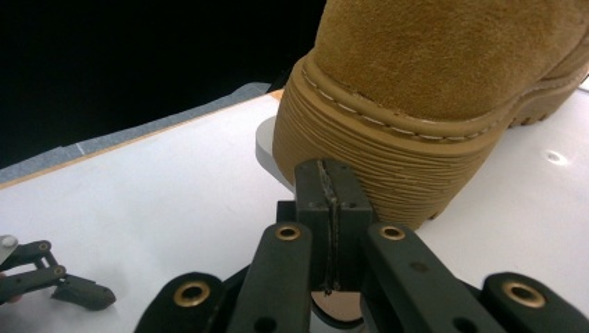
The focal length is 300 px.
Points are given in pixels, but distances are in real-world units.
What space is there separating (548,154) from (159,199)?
34.2 centimetres

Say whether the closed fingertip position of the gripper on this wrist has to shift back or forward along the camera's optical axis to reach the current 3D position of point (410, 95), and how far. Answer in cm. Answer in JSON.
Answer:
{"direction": "back", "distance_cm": 2.0}

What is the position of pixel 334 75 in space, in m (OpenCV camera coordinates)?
(0.014, -0.031, 0.104)

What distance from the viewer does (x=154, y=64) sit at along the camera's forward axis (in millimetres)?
1018

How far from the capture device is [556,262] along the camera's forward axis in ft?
0.374

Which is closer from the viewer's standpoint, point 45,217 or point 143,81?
point 45,217

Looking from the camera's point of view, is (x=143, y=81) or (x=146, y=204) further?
(x=143, y=81)

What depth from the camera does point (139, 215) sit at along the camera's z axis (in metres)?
0.319

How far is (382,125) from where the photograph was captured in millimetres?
97

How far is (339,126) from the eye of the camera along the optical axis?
0.102 meters

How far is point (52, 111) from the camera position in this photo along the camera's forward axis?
88.8 centimetres

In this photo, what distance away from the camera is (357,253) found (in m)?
0.078

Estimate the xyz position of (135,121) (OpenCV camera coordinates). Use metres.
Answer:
(-0.563, -0.159, 1.068)

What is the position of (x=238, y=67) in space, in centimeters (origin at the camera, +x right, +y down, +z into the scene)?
(-24.2, -43.0, 131.1)

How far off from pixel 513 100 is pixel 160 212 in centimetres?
31.9

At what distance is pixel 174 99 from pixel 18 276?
40.39 inches

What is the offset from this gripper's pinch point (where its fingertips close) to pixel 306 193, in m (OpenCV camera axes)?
(-0.006, 0.001, -0.032)

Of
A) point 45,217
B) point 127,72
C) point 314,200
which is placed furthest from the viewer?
point 127,72

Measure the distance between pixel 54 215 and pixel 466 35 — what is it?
1.259ft

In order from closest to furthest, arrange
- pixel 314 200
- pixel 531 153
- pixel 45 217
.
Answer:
1. pixel 314 200
2. pixel 531 153
3. pixel 45 217

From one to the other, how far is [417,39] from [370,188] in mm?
45

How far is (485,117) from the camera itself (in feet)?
0.332

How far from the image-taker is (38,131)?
89.6cm

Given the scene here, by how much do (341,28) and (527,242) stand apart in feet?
0.366

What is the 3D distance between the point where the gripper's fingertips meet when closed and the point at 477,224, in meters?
0.072

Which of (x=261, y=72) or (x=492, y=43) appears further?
(x=261, y=72)

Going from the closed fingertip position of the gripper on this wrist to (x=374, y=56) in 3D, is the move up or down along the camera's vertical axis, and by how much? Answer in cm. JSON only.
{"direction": "up", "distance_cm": 4.0}
